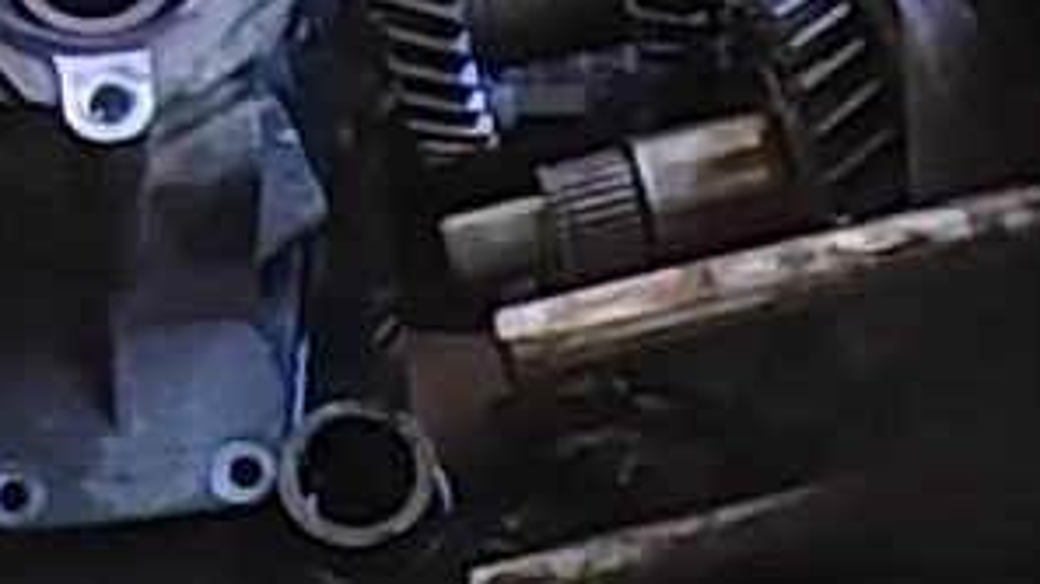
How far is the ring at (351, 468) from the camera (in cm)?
56.4
